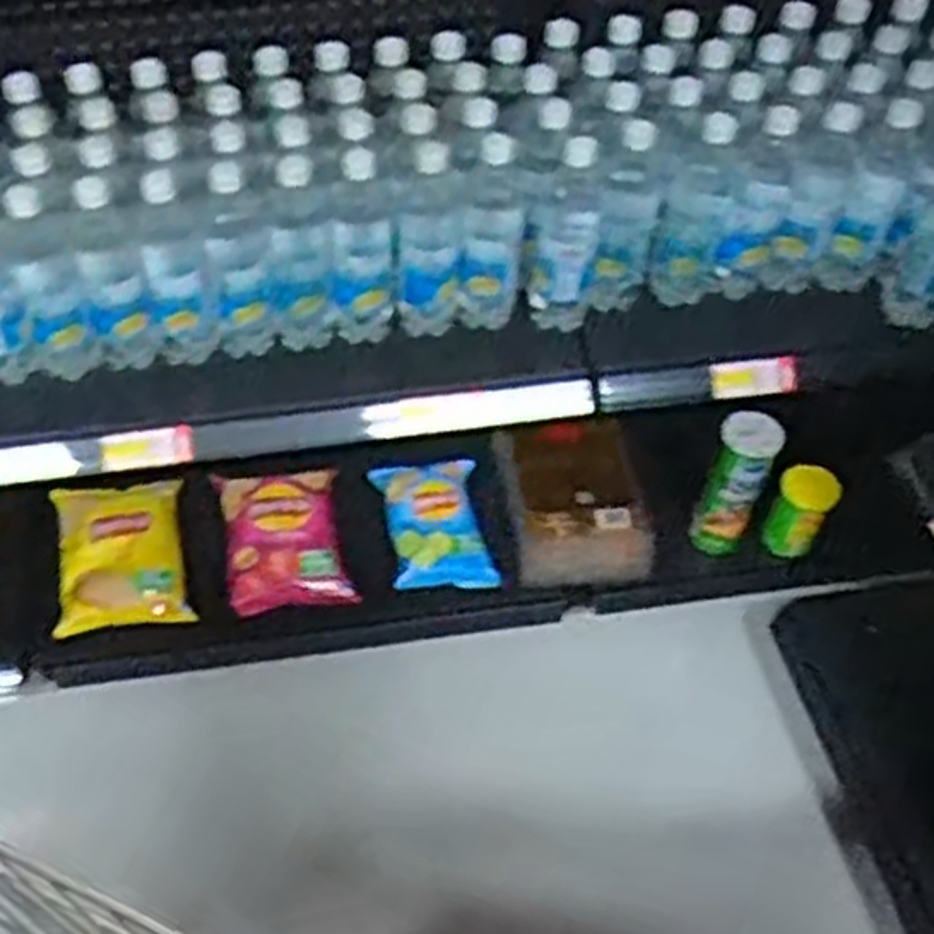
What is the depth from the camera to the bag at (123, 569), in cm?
145.2
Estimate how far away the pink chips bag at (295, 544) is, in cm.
145.7
